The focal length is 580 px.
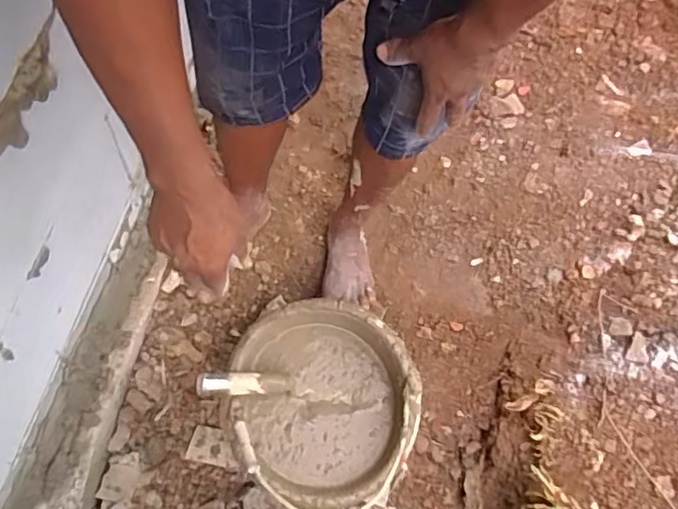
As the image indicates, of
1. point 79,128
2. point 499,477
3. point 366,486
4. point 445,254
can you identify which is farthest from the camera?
point 445,254

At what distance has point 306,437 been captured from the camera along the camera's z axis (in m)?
0.881

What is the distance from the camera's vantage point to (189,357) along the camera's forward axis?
1054mm

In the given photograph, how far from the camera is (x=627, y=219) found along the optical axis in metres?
0.986

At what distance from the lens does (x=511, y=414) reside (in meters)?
0.931

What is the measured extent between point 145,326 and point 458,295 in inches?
22.14

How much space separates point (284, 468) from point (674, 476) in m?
0.567

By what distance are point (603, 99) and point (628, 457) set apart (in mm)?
638

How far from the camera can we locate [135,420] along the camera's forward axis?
1.031m

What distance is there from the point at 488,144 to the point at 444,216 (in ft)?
0.539

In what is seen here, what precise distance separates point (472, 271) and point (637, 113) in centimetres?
42.5

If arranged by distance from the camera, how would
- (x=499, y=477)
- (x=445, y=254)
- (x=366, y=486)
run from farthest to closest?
(x=445, y=254) → (x=499, y=477) → (x=366, y=486)

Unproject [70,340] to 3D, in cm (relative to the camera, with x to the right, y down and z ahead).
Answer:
(-41.1, 13.3, 90.1)

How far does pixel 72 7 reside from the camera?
0.383 meters

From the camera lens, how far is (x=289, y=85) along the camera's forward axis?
753 mm

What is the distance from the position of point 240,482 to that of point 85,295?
1.402ft

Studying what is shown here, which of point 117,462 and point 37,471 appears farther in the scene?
point 117,462

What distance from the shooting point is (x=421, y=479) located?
1.028 meters

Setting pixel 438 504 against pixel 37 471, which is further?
pixel 438 504

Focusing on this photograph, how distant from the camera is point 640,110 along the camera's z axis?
41.98 inches

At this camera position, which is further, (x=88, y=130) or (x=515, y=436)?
(x=515, y=436)

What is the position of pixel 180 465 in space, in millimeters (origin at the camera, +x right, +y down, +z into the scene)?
(-284, 380, 1041)

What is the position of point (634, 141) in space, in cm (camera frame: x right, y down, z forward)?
(53.3, -20.4, 103.8)
